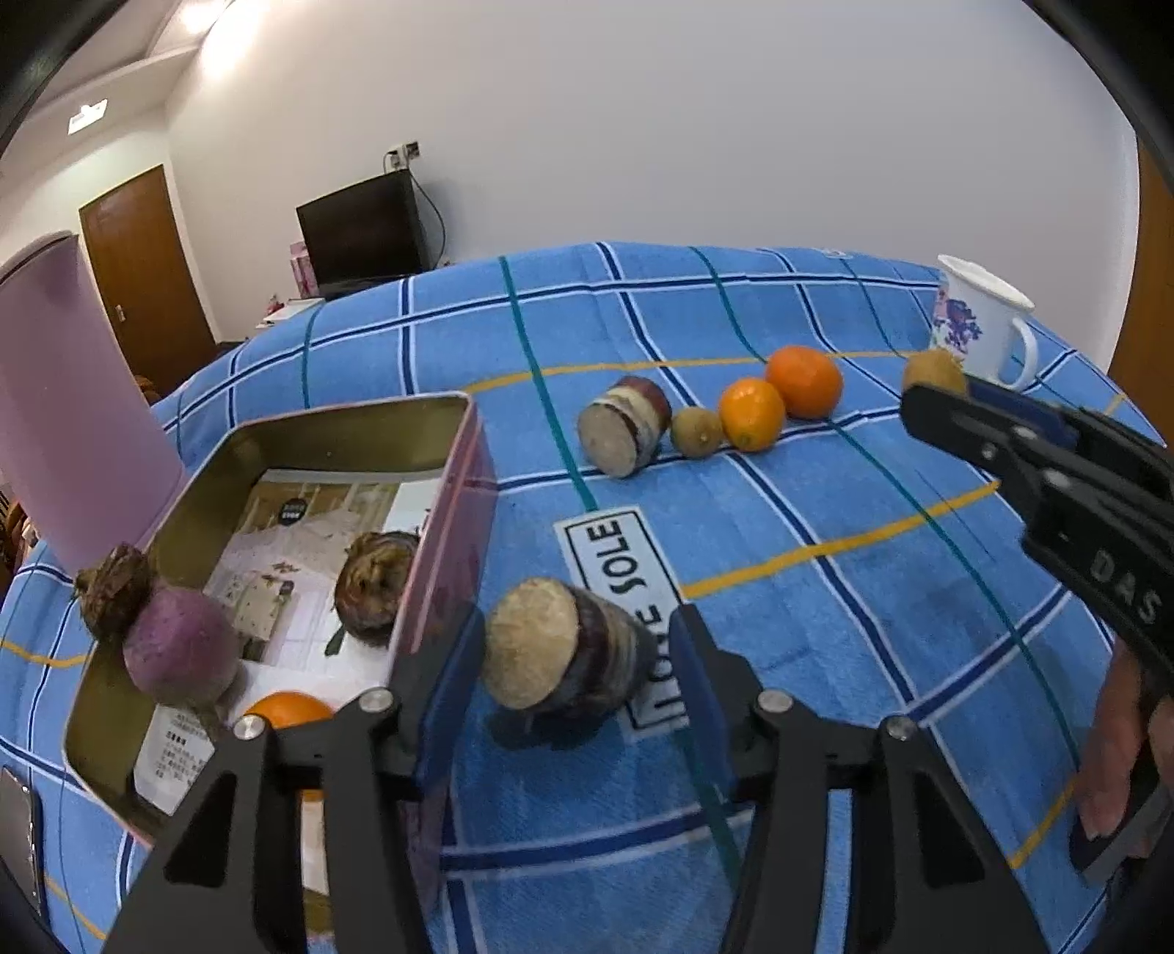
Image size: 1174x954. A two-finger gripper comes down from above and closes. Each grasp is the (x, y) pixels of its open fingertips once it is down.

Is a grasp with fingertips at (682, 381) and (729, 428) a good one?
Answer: No

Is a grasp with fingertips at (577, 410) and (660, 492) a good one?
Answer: Yes

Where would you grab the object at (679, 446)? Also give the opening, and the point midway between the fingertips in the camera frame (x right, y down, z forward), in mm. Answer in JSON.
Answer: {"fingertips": [[708, 404], [762, 459]], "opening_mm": 51, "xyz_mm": [80, -36, 214]}

